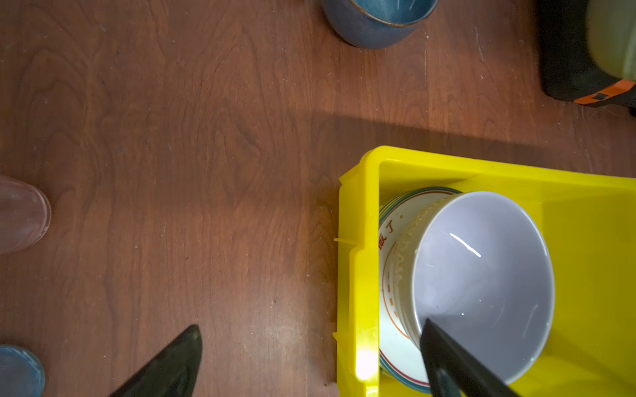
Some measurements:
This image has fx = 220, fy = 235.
> Pixel <564, 43> closer than 0.8 metres to the lens? (yes/no)
Yes
> Pixel <450, 285> is how far from the camera? I need it in meters.
Approx. 0.238 metres
> Could you estimate how far pixel <321, 97> is from the camera? I need it in meters.
Approx. 0.277 metres
> Depth reading at pixel <504, 359>? I need it in meters.
Approx. 0.193 metres
> What distance separates pixel <297, 226> from the camera? I need it in meters.
Approx. 0.256 metres
> What's the camera depth reading for pixel <511, 162>? I need it in meters.
Approx. 0.349 metres
